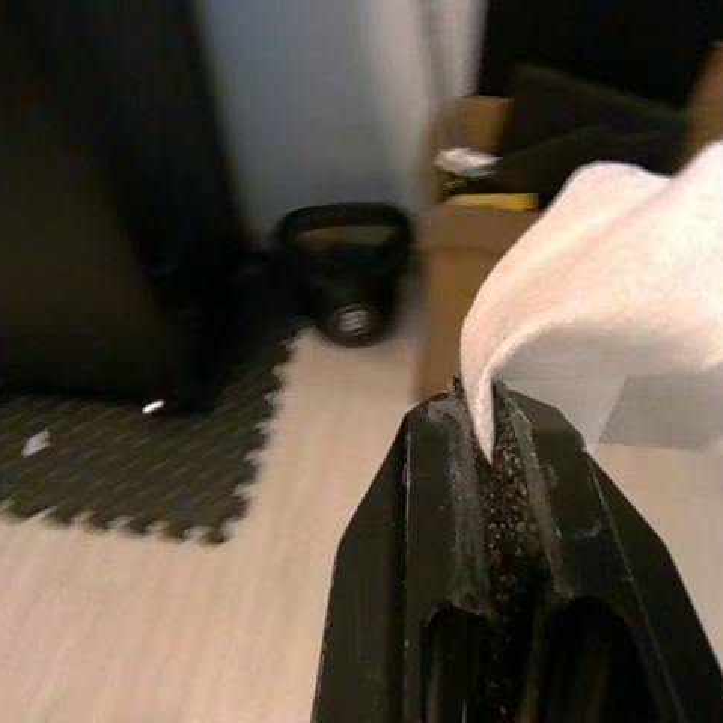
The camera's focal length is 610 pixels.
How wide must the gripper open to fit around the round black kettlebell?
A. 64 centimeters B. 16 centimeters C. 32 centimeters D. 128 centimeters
B.

